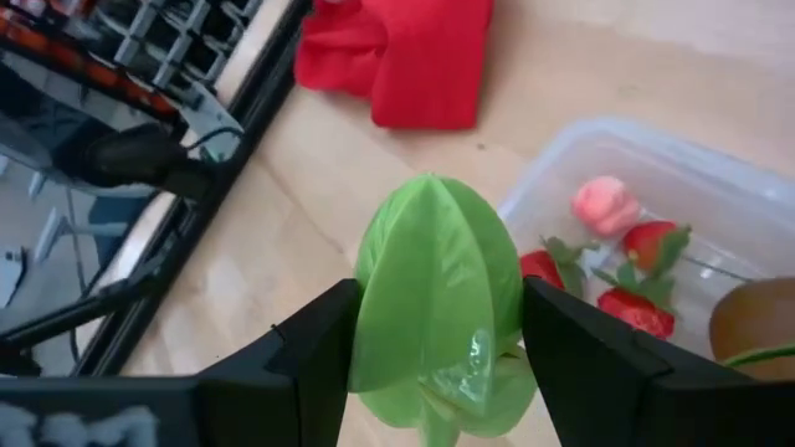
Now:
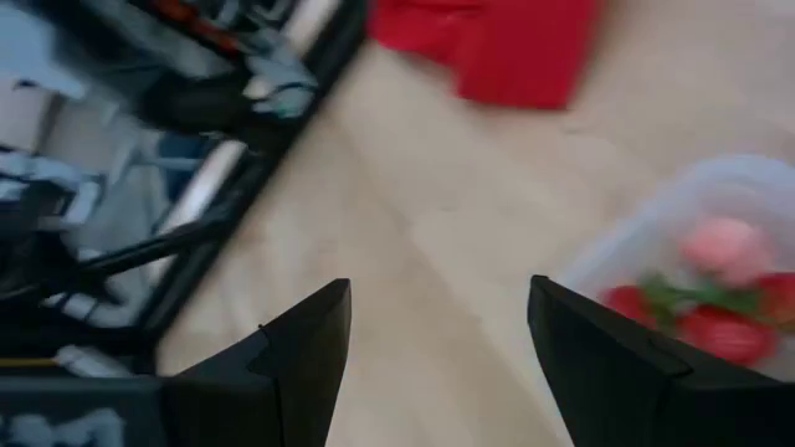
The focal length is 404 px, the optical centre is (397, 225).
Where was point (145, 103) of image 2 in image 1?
[63, 157]
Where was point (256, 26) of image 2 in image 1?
[188, 84]
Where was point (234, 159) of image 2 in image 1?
[167, 213]
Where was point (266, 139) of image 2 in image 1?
[194, 185]
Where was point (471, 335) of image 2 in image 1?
hidden
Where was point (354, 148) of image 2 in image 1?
[289, 186]
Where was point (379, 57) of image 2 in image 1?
[307, 101]
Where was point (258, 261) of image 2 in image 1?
[199, 311]
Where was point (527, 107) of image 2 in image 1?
[441, 130]
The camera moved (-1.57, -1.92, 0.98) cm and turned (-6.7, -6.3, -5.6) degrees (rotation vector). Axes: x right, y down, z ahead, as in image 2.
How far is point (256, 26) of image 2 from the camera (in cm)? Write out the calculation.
Same point in image 1: (188, 84)
Lens distortion: small
Corrected for the turn = (188, 84) rotated by (6.7, 6.3, 5.6) degrees = (249, 19)
Parallax in x = 249 - 256 = -7 px, too small to triangulate
Depth ≈ 50.3 cm
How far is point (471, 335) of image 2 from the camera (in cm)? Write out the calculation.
Same point in image 1: hidden, so can't triangulate
Depth ≈ 26.7 cm
